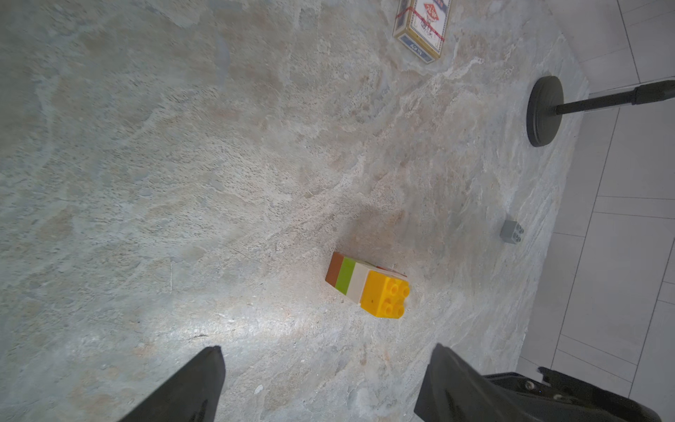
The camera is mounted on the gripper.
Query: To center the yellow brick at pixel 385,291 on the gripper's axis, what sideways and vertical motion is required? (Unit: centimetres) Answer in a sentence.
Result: In the gripper's frame, pointing the fingers straight at the yellow brick at pixel 385,291 calls for a shift of 4.5 cm right and 4.1 cm down.
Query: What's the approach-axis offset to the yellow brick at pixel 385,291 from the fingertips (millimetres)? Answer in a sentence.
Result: Measured along the approach axis, the fingertips are short of the yellow brick at pixel 385,291 by 80 mm.
